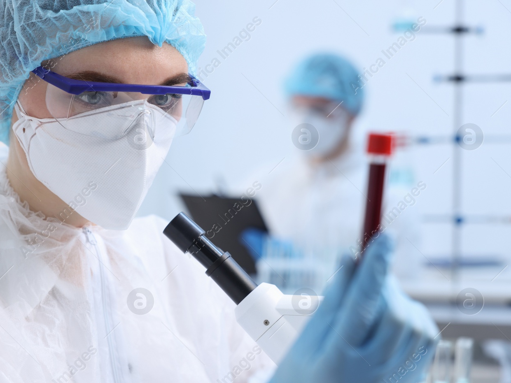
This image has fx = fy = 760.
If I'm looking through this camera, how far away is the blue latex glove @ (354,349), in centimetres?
It's about 49.7 centimetres away.
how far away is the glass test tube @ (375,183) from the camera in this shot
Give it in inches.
I'd estimate 20.0 inches.
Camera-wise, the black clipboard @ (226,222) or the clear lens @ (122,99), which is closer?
The clear lens is closer to the camera.
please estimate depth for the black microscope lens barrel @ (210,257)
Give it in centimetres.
The camera is 63.9 centimetres from the black microscope lens barrel @ (210,257).
